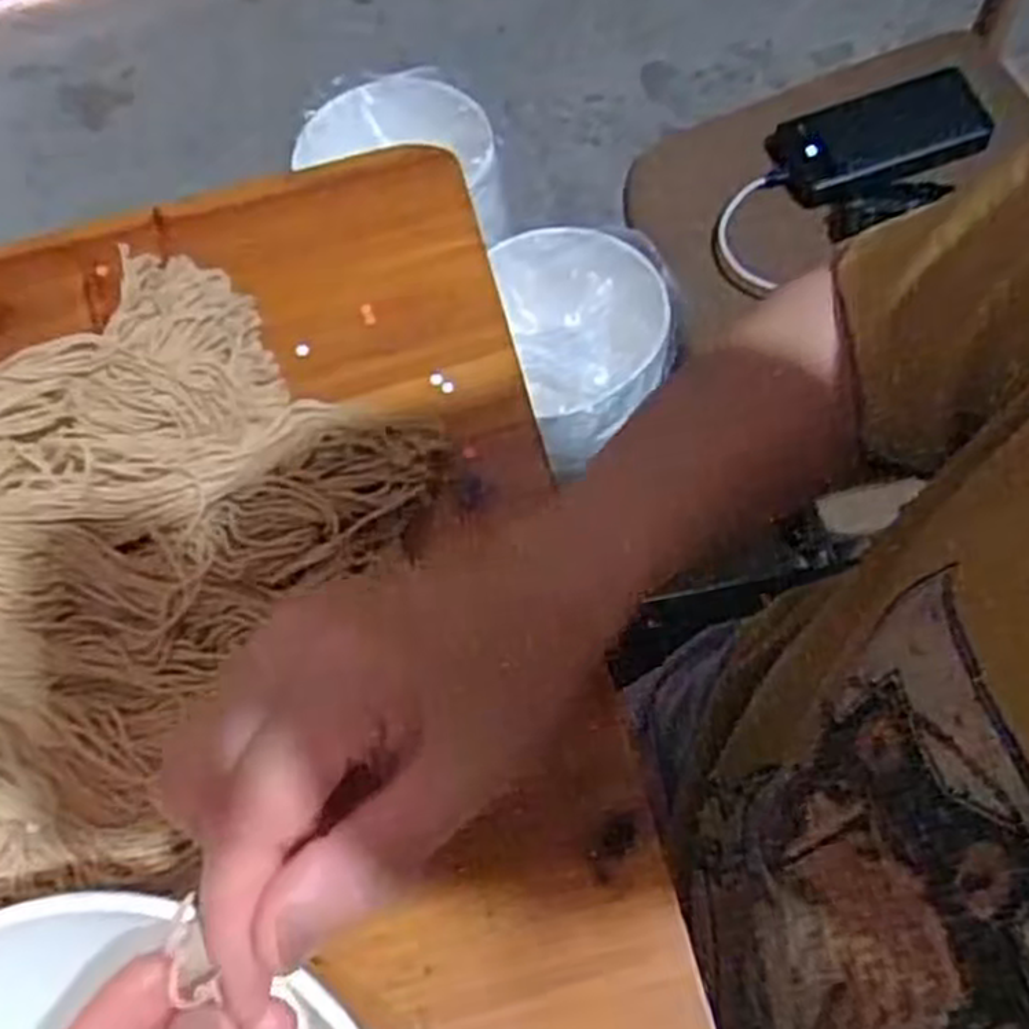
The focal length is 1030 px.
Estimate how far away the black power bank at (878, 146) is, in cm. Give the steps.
Opposite edges: (780, 170), (980, 101)
Real size ≈ 17.0 cm
Size in the image = √((980 - 780)² + (170 - 101)²) = 212 px
Depth = focal length · real size / size in the image = 1030 · 17.0 / 212 = 82.6 cm
